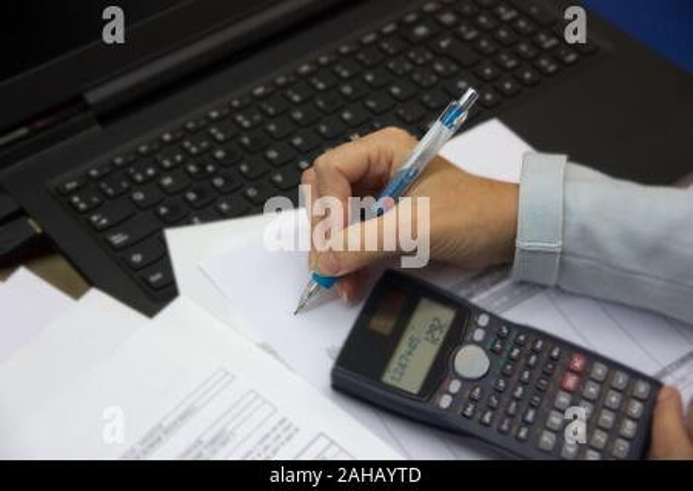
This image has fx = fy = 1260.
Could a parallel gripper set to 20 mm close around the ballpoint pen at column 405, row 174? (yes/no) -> Yes
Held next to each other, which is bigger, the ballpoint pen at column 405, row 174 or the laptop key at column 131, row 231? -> The ballpoint pen
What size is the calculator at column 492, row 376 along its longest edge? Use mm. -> 148 mm
